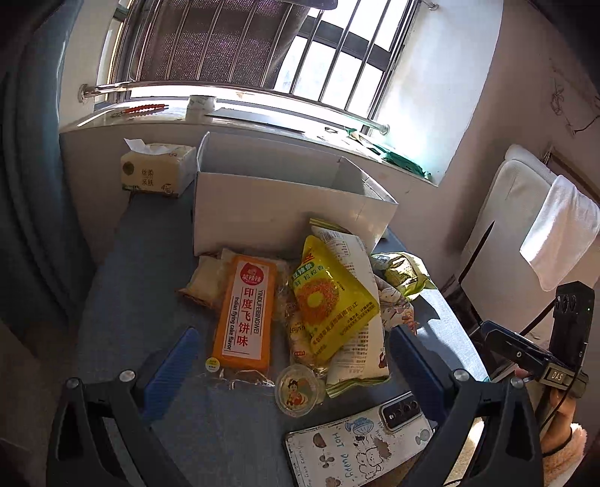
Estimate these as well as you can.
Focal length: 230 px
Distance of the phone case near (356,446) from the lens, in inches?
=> 6.1 inches
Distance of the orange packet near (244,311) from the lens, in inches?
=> 8.7 inches
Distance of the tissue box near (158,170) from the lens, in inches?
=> 13.0 inches
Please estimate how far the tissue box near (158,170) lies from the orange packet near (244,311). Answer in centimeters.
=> 30.2 centimeters
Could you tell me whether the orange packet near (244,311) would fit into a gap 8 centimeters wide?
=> yep
